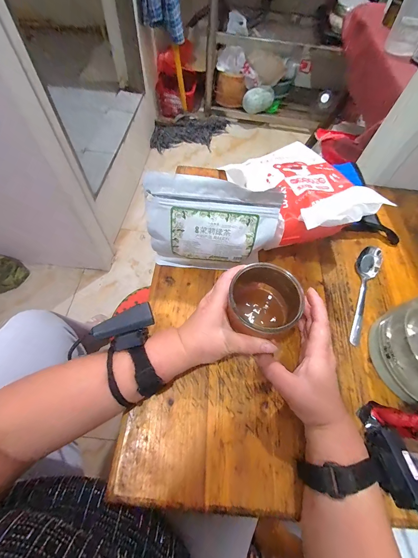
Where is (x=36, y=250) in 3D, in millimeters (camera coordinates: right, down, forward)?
(-774, -129, 1116)

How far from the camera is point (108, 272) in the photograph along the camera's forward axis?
3.328 ft

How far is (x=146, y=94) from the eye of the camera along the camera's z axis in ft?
4.185

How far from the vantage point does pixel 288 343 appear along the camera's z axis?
371 mm

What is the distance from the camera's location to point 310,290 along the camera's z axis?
30.6cm

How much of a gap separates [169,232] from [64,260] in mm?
1099

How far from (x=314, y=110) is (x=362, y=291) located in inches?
67.06

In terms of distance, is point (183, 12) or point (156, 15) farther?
point (183, 12)

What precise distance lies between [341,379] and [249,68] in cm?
163.8

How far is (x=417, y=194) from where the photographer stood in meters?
0.535

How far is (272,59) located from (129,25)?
2.627 feet

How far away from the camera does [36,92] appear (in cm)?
55.1

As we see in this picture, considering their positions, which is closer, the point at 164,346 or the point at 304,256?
the point at 164,346

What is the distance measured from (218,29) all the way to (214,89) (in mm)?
262

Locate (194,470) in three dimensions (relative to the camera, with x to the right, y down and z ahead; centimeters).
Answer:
(-1.7, 22.4, 29.2)

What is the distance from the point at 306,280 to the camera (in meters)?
0.424

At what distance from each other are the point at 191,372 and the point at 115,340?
0.384 ft

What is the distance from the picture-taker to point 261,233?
34.9 centimetres

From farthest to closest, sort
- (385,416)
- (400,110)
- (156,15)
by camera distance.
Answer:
(156,15) → (400,110) → (385,416)

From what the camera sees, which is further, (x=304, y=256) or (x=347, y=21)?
(x=347, y=21)

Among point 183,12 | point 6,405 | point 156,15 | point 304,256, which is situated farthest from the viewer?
point 183,12

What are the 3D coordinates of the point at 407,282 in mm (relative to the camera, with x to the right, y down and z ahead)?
(343, 6, 431)

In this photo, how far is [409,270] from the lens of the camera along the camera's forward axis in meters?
0.444
